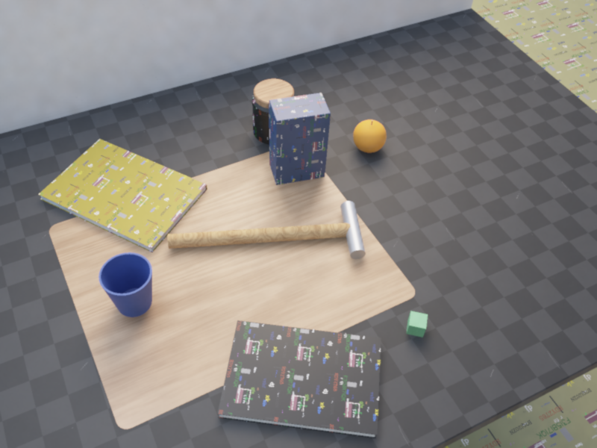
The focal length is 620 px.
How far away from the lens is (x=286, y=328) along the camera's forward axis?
953 mm

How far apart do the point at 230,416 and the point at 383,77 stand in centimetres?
84.2

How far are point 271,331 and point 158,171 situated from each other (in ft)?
1.320

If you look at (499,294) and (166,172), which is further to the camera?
(166,172)

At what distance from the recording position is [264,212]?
1120 mm

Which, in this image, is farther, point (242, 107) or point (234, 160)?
point (242, 107)

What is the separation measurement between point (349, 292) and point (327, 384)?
174 millimetres

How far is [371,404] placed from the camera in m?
0.879

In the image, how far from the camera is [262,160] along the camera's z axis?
1.206 meters

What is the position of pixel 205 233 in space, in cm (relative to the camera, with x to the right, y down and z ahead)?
(-15.8, 1.6, 105.2)

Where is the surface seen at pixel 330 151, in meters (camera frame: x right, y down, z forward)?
(0.063, -0.143, 1.228)

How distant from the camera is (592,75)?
264.5 centimetres

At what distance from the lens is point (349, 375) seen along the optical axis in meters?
0.906

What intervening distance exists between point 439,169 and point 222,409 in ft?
2.057

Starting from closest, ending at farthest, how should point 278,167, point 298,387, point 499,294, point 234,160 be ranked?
point 298,387
point 499,294
point 278,167
point 234,160

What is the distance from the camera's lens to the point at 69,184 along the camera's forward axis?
3.710 ft

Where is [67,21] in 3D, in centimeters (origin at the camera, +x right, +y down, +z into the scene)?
(-42.6, -37.4, 114.4)

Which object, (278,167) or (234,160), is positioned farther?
(234,160)

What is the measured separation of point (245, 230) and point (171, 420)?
13.33 inches

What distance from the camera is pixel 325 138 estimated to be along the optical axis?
110.3cm

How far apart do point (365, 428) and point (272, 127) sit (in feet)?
1.728

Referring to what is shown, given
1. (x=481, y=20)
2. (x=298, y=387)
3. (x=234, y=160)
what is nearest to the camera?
(x=298, y=387)

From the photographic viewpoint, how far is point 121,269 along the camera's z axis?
0.968 metres
